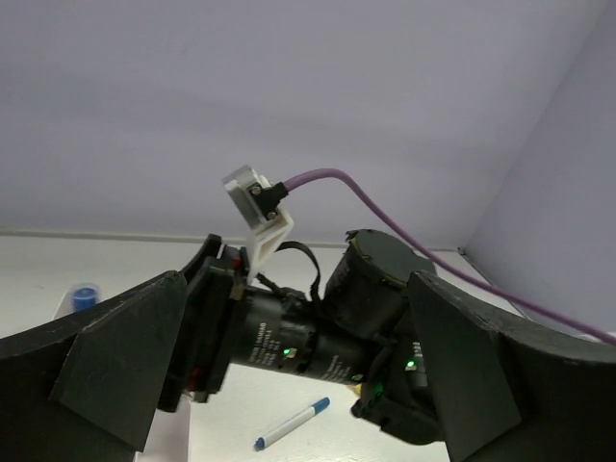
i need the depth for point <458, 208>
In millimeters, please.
It's 1021 millimeters away.

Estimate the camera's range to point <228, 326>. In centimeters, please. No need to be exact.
Roughly 23 centimeters from the viewpoint.

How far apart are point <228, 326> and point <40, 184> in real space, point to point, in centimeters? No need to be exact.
Best guess: 60 centimeters.

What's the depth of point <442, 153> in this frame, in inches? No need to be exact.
Depth: 35 inches.

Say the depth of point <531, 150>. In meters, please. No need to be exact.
The depth is 0.94 meters.

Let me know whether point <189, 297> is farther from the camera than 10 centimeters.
Yes

